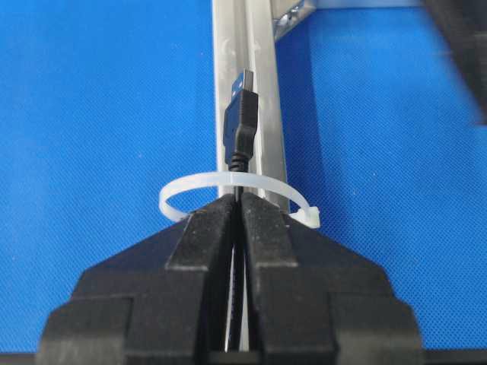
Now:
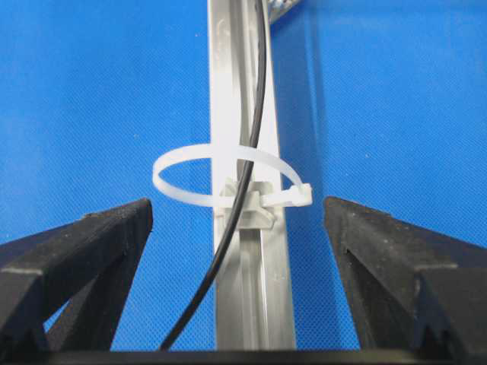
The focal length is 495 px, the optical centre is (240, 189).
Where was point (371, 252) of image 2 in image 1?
on the gripper
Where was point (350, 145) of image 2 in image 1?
[357, 164]
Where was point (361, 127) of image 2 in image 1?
[368, 145]
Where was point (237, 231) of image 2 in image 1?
hidden
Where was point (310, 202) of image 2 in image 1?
[318, 225]
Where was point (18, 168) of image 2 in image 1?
[24, 190]
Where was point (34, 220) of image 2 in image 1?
[40, 243]
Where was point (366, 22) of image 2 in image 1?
[372, 38]
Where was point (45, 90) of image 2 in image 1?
[51, 111]
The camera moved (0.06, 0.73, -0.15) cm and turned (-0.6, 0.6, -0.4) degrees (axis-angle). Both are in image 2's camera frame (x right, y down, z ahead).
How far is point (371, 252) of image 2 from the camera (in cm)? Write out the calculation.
In image 1: it moves with the camera, so can't triangulate
Estimated depth ~ 11.3 cm
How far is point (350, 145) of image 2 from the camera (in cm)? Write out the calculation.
In image 1: (357, 164)
Lens distortion: small
Corrected for the turn = (357, 164) rotated by (0.6, -0.6, 0.4) degrees = (352, 160)
Parallax in y = 160 - 145 = 15 px
Pixels from centre = 160 - 189 = -29 px
Depth = (focal length * move down - pixels from centre * move ahead) / parallax = (495 * 0.73 - (-29) * (-0.15)) / 15 = (361.35 - 4.35) / 15 = 357 / 15 = 23.8 cm
